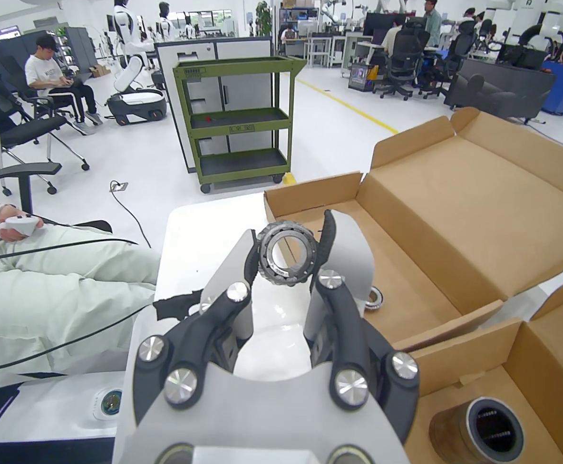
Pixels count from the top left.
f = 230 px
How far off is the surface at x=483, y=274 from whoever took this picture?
The surface at x=483, y=274 lies at roughly 0.27 m from the camera.
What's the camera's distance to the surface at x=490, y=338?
The surface at x=490, y=338 has a depth from the camera of 0.23 m.
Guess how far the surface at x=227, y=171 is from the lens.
The surface at x=227, y=171 is at a depth of 1.55 m.
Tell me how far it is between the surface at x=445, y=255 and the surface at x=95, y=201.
The actual distance between the surface at x=445, y=255 and the surface at x=95, y=201 is close to 2.05 m.
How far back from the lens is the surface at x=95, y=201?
The surface at x=95, y=201 sits 1.58 m from the camera.
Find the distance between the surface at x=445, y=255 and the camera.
Measured from the camera, the surface at x=445, y=255 is 0.32 m away.
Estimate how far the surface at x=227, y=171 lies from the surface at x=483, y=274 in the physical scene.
As the crow flies, the surface at x=483, y=274 to the surface at x=227, y=171 is 1.51 m.
